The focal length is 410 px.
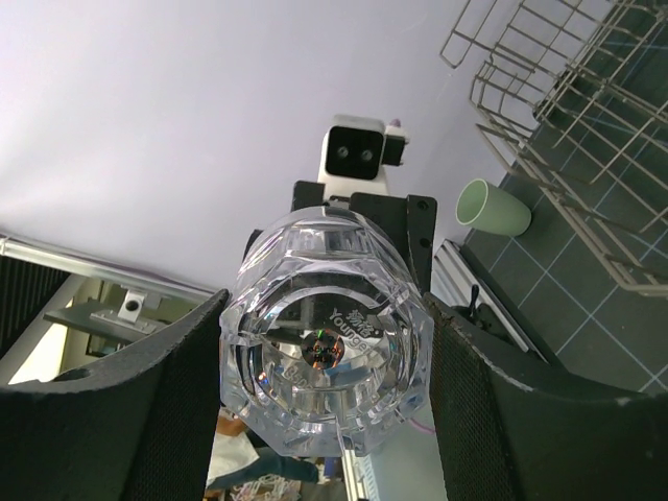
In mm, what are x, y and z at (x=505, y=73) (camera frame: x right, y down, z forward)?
(282, -293, 671)

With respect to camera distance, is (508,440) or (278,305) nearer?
(508,440)

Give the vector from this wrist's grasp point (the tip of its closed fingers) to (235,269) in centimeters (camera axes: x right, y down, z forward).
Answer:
(-20.9, 2.4, 71.6)

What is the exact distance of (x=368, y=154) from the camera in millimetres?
306

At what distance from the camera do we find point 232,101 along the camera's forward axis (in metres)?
0.700

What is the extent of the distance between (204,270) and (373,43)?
0.547m

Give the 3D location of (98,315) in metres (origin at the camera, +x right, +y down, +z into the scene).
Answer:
(-0.465, 0.129, 0.795)

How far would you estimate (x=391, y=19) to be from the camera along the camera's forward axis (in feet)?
2.181

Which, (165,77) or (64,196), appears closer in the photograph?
(165,77)

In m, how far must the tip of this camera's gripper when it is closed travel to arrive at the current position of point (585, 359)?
0.498

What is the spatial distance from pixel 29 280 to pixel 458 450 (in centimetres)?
504.7

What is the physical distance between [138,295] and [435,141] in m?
0.671

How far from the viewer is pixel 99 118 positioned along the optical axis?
2.265ft

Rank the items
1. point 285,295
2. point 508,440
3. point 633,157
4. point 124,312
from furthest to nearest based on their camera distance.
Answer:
point 124,312, point 633,157, point 285,295, point 508,440

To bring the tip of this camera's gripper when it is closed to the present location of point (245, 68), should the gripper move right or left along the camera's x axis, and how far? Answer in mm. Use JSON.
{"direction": "left", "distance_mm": 146}

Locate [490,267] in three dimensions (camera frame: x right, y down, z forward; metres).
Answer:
(0.279, 0.032, 0.735)

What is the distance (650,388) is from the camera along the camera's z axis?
0.434 m

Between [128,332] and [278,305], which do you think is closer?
[278,305]

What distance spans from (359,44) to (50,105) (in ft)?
1.722

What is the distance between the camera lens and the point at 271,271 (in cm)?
12.4

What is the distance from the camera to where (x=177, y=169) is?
0.748 m

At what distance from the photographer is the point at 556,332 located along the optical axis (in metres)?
0.563

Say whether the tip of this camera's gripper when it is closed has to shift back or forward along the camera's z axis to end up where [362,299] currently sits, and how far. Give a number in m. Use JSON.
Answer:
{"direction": "back", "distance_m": 0.031}

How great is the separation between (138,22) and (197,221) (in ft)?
1.139

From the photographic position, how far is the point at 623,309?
0.486 metres

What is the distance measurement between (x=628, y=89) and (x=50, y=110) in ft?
2.939

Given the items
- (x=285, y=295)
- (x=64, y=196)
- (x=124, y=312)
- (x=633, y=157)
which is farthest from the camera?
(x=124, y=312)
